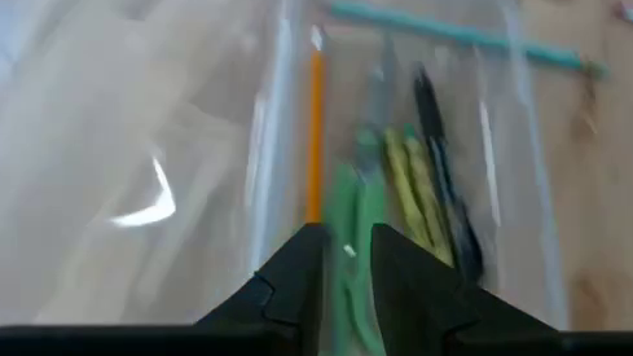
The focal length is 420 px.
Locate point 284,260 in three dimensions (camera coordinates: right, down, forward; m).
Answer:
(-0.006, 0.016, 0.082)

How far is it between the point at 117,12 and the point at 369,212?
0.20 meters

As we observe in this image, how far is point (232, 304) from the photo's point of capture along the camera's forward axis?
0.213 ft

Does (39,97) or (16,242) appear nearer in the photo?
(16,242)

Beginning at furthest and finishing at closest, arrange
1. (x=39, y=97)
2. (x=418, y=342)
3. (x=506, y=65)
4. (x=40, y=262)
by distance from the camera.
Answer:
1. (x=506, y=65)
2. (x=39, y=97)
3. (x=40, y=262)
4. (x=418, y=342)

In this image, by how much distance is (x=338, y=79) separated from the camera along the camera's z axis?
0.832 ft

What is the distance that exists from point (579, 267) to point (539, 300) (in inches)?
1.19

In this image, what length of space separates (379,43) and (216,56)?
0.10m

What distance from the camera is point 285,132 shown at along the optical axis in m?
0.24

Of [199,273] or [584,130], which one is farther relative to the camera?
[584,130]

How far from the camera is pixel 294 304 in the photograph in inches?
2.55

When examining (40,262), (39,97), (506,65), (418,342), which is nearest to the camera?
(418,342)

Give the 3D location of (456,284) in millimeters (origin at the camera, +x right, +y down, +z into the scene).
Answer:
(24, 18, 72)

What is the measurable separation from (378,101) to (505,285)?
12.1 cm

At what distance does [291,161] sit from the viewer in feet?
0.76

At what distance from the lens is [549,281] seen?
21.3 centimetres

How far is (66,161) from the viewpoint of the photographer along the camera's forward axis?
225mm

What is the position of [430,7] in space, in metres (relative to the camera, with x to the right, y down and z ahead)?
(0.077, -0.115, 0.280)

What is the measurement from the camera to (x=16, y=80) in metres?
0.24

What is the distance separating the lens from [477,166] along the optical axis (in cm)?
23.5

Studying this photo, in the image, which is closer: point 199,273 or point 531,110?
point 199,273

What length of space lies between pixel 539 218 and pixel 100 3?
296 millimetres

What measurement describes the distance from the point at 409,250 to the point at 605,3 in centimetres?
30.5
